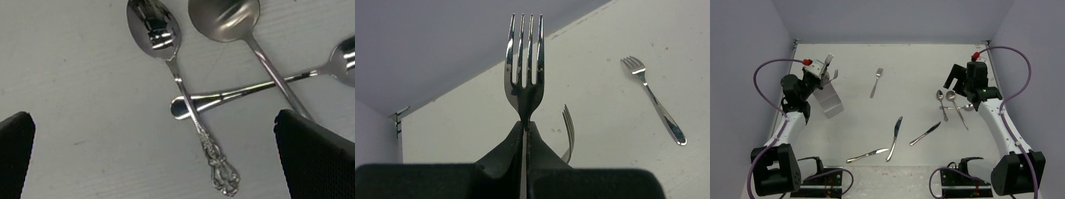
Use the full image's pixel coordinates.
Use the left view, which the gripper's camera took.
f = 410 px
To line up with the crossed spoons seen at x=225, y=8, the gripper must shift right.
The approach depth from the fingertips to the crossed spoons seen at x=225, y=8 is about 12 cm.
